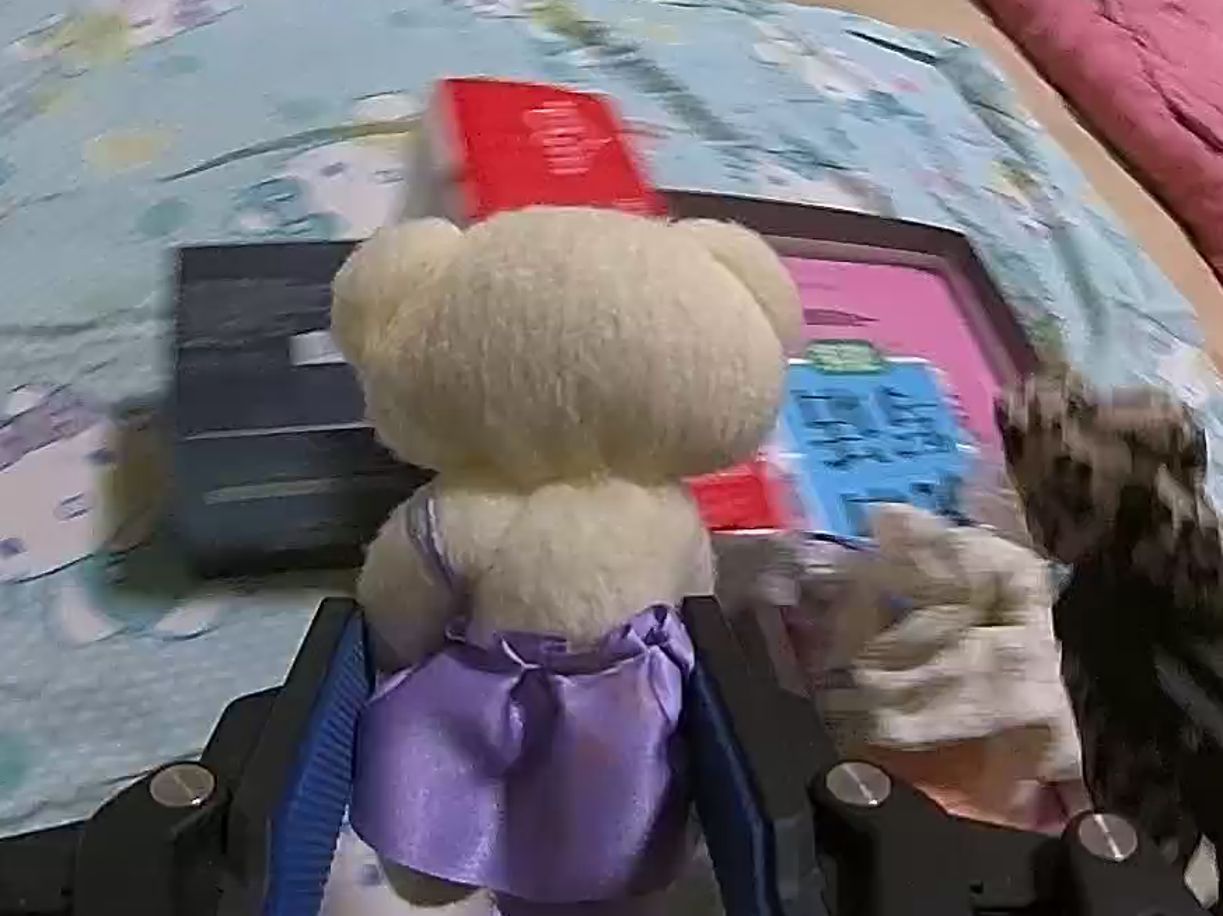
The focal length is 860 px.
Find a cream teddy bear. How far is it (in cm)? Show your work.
Location: (568, 364)
Endpoints: (555, 207), (598, 642)
Size in pixels = sqrt((598 - 555)**2 + (642 - 207)**2) = 437 px
True size ~ 5.4 cm
Depth = focal length * true size / size in pixels = 860 * 5.4 / 437 = 10.6 cm
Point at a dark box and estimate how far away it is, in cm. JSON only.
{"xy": [287, 472], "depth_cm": 21.7}
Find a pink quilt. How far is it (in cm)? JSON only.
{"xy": [1166, 62], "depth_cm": 69.7}
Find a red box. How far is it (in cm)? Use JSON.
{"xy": [513, 143], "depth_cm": 26.2}
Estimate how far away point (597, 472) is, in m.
0.106
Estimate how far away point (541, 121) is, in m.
0.273
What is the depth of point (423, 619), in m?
0.105
